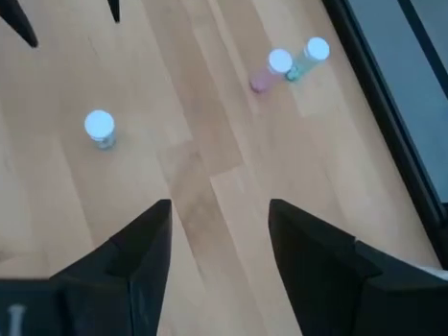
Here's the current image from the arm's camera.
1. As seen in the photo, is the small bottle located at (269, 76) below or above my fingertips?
Above
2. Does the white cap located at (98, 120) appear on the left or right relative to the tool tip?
Left
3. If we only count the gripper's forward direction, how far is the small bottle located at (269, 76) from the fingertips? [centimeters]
Approximately 25.8cm
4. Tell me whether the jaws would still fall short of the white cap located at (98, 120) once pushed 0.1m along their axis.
Yes
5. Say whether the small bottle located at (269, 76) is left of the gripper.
No
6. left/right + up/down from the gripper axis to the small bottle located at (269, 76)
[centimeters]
Right: 7.9cm; up: 2.5cm
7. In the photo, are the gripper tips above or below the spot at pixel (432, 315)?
Above
